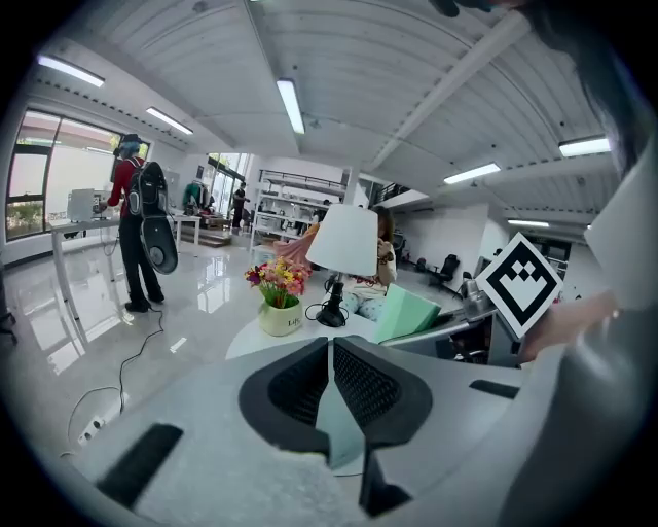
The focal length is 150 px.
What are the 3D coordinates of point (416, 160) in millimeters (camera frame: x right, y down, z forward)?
(1879, -2204, 2715)

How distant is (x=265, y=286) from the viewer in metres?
0.358

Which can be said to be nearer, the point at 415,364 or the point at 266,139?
the point at 415,364

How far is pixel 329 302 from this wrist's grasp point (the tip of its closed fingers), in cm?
39.0

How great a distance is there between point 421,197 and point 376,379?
18.259 feet

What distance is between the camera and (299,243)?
2.174 metres

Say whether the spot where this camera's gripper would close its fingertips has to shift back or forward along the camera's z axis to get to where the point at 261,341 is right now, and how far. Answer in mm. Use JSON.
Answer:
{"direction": "forward", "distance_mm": 225}

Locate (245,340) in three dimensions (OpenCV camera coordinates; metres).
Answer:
(-0.200, 0.185, 0.322)

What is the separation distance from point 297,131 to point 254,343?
3020 millimetres

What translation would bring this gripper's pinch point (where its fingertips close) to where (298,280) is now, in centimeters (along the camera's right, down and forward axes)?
(-8.1, -1.1, 25.6)

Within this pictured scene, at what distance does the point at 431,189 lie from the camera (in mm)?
3673

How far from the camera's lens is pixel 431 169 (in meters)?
2.862

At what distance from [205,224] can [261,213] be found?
2435mm

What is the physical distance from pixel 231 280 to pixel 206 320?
3.058 ft

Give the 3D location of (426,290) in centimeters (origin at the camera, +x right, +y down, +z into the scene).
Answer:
(254.3, 73.4, 366.2)

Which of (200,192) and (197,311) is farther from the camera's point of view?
(200,192)

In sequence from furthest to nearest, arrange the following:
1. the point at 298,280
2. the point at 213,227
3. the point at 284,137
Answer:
the point at 213,227, the point at 284,137, the point at 298,280

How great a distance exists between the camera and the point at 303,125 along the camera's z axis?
6.402 ft

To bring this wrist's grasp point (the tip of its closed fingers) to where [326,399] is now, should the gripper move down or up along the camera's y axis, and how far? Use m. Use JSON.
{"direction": "down", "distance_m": 0.192}

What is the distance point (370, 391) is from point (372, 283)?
97.0cm

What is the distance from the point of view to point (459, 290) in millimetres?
3533

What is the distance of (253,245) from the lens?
332.7 centimetres

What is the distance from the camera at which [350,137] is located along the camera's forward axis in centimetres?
257.2

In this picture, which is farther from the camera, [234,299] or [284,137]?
[284,137]

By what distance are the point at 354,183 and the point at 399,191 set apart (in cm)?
276.3

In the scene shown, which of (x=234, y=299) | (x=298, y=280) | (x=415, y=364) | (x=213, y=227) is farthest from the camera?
(x=213, y=227)

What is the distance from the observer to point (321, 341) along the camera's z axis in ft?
0.328
